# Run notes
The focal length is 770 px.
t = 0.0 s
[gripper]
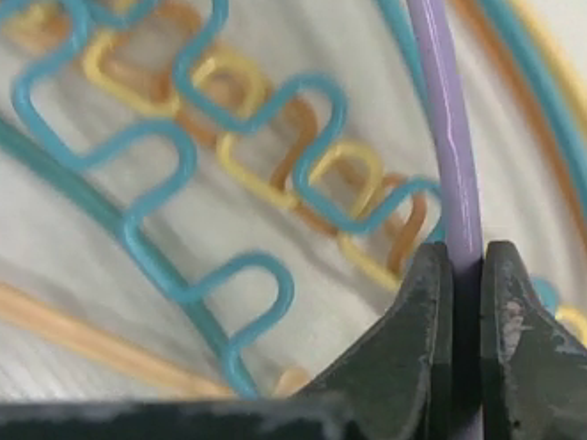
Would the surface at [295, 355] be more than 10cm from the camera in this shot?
Yes.
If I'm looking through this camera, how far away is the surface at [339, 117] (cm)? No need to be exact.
25
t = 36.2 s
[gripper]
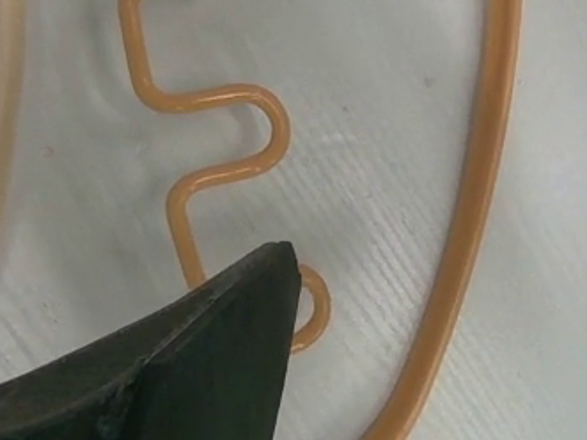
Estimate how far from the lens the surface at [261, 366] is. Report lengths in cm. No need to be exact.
13
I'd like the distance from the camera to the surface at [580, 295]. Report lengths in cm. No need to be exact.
24
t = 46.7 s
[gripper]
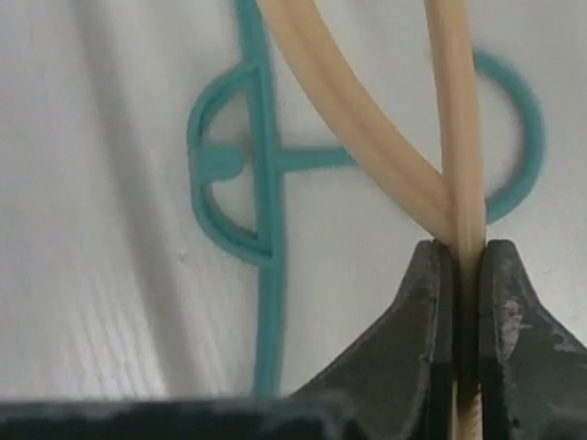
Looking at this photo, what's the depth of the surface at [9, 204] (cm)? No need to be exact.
25
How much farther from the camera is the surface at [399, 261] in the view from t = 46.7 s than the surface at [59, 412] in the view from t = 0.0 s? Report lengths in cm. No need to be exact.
21
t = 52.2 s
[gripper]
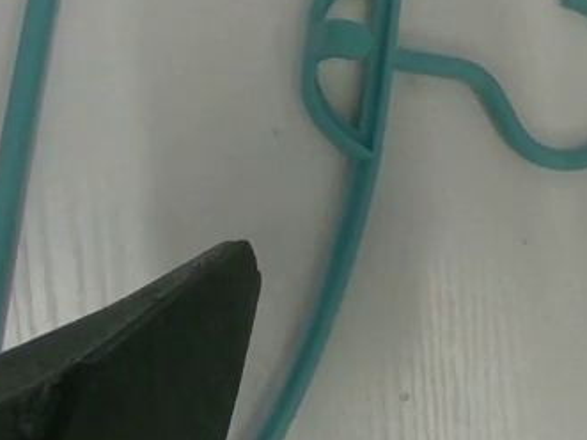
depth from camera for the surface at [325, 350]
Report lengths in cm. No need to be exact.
23
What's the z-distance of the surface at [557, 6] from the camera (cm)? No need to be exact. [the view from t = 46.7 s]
25
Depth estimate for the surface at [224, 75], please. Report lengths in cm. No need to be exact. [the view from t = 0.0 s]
26
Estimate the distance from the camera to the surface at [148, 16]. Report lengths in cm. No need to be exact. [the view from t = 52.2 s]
22
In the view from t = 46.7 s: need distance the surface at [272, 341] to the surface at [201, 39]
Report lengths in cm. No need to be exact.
10
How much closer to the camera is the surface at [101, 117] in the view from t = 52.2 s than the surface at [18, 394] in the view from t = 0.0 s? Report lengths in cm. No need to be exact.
4
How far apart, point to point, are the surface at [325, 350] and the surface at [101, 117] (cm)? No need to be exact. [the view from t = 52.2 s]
9
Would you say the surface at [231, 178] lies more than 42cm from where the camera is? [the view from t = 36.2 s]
No.
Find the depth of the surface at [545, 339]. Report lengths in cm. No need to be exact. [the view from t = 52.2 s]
24
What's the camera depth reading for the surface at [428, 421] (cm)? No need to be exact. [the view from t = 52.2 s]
23
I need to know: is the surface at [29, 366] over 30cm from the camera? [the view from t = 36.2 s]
No.
